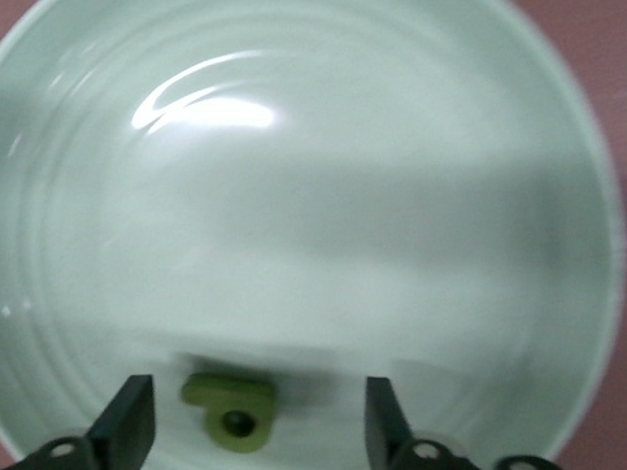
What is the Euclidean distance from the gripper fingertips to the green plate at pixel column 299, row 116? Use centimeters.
about 9.8 cm
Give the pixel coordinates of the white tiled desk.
can't see any white tiled desk
